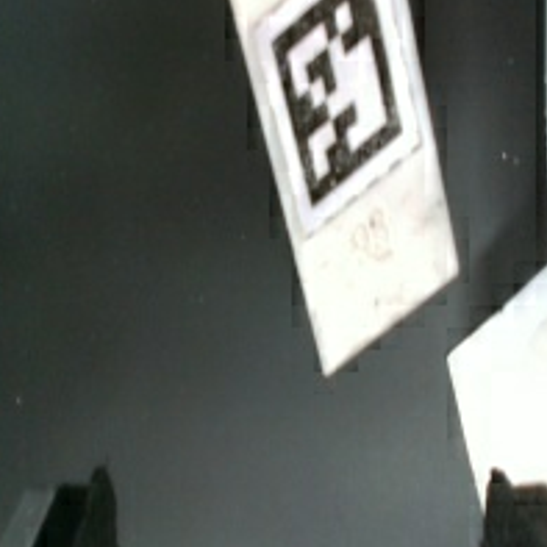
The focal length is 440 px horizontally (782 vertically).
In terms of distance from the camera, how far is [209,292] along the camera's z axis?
12.3 centimetres

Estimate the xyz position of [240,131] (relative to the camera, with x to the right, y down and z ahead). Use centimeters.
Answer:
(-0.9, -2.1, 11.7)

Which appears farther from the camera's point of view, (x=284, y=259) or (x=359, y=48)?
(x=284, y=259)

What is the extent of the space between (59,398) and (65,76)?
51mm

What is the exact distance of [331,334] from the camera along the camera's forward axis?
9.1 centimetres

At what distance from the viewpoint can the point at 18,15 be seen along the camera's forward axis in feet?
0.363

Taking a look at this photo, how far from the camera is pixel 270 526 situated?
135 mm

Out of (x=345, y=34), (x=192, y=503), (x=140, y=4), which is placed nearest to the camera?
(x=345, y=34)

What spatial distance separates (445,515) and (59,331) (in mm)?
119

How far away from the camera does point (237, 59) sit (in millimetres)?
114

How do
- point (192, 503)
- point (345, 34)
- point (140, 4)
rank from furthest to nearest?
point (192, 503) → point (140, 4) → point (345, 34)

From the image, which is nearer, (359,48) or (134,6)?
(359,48)

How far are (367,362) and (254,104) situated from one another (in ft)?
0.174

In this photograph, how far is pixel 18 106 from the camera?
114 millimetres

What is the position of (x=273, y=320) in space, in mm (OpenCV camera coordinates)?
(0, 8, 125)

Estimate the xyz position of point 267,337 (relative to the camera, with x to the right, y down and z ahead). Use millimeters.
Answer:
(-2, 10, 126)

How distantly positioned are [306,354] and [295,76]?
0.179 ft

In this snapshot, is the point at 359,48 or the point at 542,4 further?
the point at 542,4

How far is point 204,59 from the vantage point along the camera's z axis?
0.374ft

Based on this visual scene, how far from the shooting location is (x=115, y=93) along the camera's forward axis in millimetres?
114

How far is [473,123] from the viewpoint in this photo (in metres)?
0.119

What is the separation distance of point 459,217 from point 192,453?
86mm

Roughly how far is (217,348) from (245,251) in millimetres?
18
